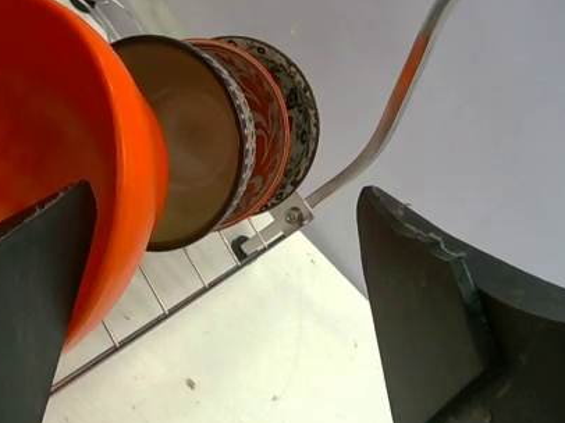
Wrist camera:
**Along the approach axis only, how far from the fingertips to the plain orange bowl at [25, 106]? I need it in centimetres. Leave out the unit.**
4.5

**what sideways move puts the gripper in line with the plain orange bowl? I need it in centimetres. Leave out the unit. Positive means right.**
-7.0

